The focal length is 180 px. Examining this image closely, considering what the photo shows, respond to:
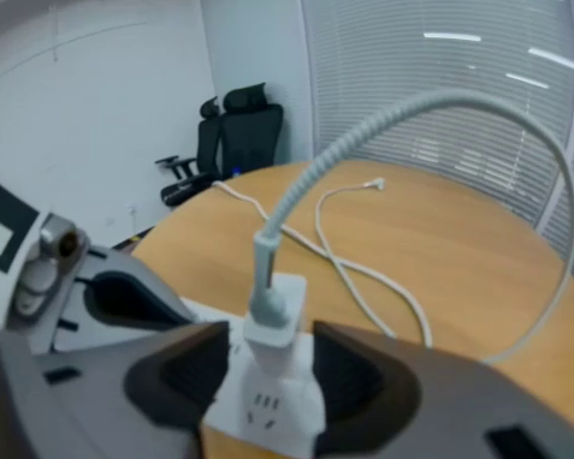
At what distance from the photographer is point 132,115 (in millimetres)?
1126

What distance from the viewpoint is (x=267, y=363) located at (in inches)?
3.75

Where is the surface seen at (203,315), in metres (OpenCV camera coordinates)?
(-0.081, 0.086, 0.157)

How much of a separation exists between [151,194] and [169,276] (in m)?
1.79

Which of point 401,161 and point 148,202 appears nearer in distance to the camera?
point 401,161

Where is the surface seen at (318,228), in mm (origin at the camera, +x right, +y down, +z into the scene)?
(52, -1, 299)

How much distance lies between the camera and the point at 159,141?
4.526ft

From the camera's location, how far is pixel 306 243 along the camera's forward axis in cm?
26.2

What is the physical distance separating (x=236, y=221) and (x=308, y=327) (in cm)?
24.7

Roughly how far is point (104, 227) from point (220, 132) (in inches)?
58.13

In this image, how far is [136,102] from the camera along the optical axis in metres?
1.10

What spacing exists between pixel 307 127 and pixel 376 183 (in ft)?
2.12

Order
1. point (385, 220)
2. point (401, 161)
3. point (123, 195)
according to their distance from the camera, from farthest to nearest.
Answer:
point (123, 195) > point (401, 161) > point (385, 220)

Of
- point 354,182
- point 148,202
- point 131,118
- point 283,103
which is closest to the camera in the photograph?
point 354,182

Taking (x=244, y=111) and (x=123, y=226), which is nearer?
(x=244, y=111)

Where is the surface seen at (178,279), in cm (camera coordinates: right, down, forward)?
(-15.2, 7.1, 22.3)

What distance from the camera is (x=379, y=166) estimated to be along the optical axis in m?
0.66

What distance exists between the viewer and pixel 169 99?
1.28 meters

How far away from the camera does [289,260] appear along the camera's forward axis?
252mm

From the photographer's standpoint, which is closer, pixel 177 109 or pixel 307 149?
pixel 307 149

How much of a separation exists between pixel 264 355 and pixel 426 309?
199mm

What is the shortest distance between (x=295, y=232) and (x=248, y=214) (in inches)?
5.39

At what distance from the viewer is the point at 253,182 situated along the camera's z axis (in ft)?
1.81
